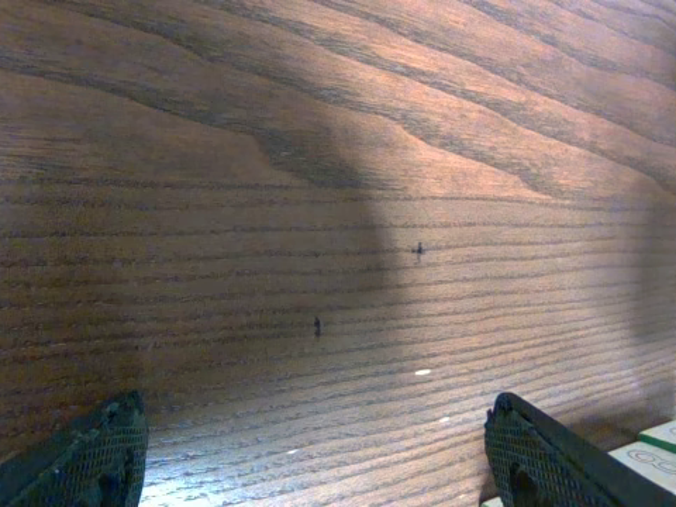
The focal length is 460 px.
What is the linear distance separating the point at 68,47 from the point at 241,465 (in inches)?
3.89

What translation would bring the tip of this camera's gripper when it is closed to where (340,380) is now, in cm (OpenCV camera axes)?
(0.6, 0.0, 2.6)

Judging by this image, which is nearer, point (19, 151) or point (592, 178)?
point (19, 151)

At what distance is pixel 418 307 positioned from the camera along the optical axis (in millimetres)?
135

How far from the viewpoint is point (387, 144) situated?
0.13 m

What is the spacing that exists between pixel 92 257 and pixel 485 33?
13.4 centimetres

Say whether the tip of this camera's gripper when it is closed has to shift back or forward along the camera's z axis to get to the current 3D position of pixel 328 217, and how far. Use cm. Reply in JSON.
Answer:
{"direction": "forward", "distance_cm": 2.4}

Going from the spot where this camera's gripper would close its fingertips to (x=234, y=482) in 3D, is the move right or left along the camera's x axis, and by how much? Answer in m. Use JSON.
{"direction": "left", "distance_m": 0.019}

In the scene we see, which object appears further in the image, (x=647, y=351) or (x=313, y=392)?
(x=647, y=351)

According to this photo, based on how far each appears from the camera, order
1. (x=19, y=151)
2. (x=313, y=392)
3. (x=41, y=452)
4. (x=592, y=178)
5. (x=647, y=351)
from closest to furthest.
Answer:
(x=41, y=452), (x=19, y=151), (x=313, y=392), (x=592, y=178), (x=647, y=351)

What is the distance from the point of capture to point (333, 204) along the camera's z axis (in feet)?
0.39

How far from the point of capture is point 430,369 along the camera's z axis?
5.39 inches

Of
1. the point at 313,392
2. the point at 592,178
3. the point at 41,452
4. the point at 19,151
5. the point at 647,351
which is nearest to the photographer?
the point at 41,452

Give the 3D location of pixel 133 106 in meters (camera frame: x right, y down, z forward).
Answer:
(-0.044, -0.031, 0.095)

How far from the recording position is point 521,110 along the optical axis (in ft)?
0.52

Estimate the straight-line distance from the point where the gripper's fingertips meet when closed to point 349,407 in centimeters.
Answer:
3.0

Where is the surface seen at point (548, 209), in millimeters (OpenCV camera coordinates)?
(74, -16, 164)

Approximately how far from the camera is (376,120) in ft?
0.42

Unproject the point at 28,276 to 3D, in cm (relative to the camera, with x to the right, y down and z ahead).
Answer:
(-6.0, 0.5, 8.5)

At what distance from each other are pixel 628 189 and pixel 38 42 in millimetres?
206

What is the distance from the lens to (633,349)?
0.19m

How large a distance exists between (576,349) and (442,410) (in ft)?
0.22

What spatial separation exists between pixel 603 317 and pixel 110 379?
17.5 cm

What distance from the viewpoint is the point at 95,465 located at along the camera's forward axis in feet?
0.24

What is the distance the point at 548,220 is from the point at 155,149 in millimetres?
132

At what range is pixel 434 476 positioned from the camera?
0.14 m

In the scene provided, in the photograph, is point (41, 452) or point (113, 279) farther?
point (113, 279)
